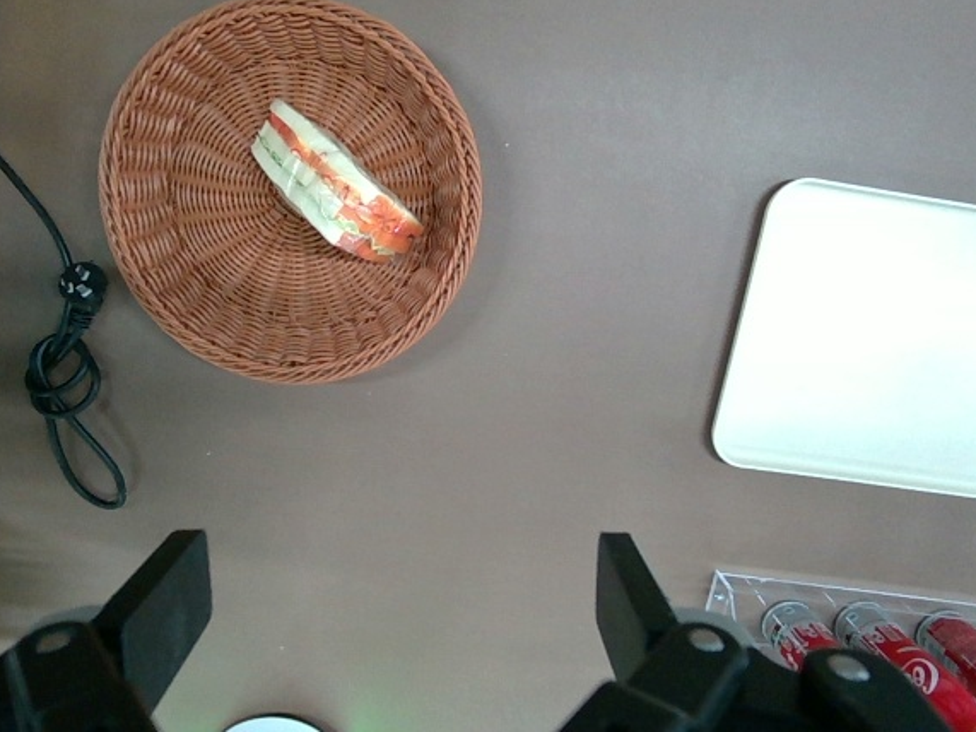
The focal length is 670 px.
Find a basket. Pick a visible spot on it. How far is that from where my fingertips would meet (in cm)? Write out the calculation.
Where the fingertips would meet: at (408, 542), depth ≈ 16.3 cm
Basket: at (182, 277), depth ≈ 54.5 cm
Ahead = object depth - fingertip depth = 54.5 - 16.3 = 38.2 cm
Right of the fingertips ≈ -21.5 cm
Down from the fingertips ≈ -9.6 cm
Total distance = sqrt(ahead^2 + right^2 + down^2) = sqrt(38.2^2 + (-21.5)^2 + (-9.6)^2) = 44.9 cm
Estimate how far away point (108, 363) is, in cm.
58.6
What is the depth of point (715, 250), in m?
0.578
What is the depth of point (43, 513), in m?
0.615
